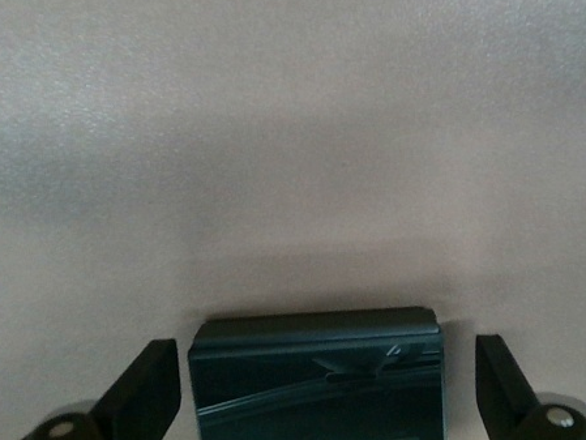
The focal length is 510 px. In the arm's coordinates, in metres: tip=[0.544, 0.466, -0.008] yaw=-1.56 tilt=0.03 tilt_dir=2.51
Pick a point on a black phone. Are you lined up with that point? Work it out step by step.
Black phone: pixel (316, 391)
Where the gripper would land: (327, 346)
Gap right in the image: about -0.002 m
Gap up in the image: about 0.000 m
Image right, in the arm's axes = (cos(yaw), sin(yaw)) = (cos(-1.56), sin(-1.56)) = (0.011, -1.000)
Image up, in the arm's axes = (-sin(yaw), cos(yaw)) = (1.000, 0.011)
Move = gap right * image right + gap up * image up = -0.002 * (0.011, -1.000) + 0.000 * (1.000, 0.011) = (0.000, 0.002) m
Goal = tip + move = (0.544, 0.466) + (0.000, 0.002) = (0.544, 0.468) m
Distance to move = sqrt(0.000^2 + 0.002^2) = 0.002 m
Lined up (within 0.02 m)? 0.002 < 0.02, so yes
